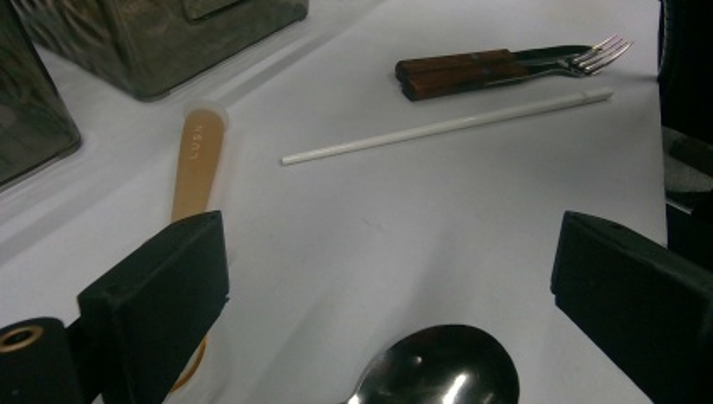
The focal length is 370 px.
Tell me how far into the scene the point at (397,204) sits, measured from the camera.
6.9 inches.
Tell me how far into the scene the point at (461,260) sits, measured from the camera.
6.3 inches.
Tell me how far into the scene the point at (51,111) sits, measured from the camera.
6.0 inches.
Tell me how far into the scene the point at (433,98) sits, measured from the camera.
9.2 inches.
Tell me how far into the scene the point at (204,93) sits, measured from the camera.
8.1 inches.
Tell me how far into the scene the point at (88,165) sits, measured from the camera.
6.4 inches.
